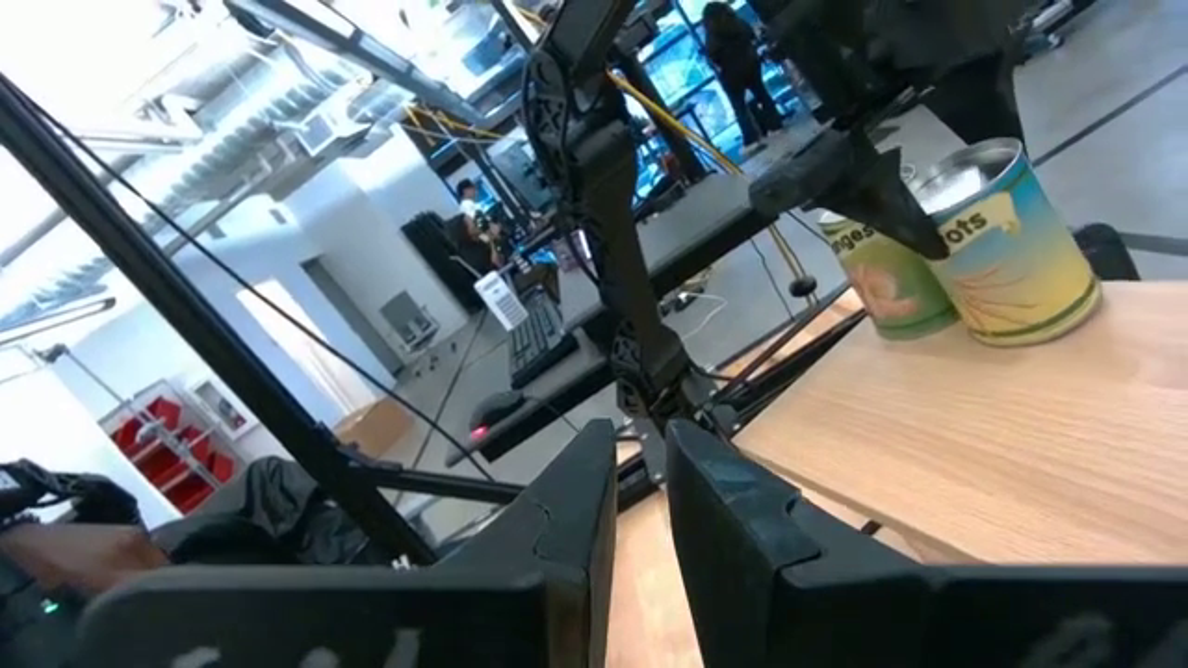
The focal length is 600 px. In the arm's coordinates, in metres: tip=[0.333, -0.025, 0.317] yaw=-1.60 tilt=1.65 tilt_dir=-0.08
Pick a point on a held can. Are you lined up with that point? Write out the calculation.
Held can: pixel (1020, 242)
Going straight down, the gripper lands: below the image
Error right in the image ≈ 0.190 m
Error up in the image ≈ 0.220 m
Image right, in the arm's axes = (cos(yaw), sin(yaw)) = (cos(-1.60), sin(-1.60)) = (-0.029, -1.000)
Image up, in the arm's axes = (-sin(yaw), cos(yaw)) = (1.000, -0.029)
Move = error right · image right + error up · image up = 0.190 · (-0.029, -1.000) + 0.220 · (1.000, -0.029) = (0.214, -0.196) m
Target = tip + move = (0.333, -0.025) + (0.214, -0.196) = (0.547, -0.221) m
Length of the move = √(0.214² + (-0.196)²) = 0.290 m
Lined up (within 0.02 m)? 0.290 ≥ 0.02, so no
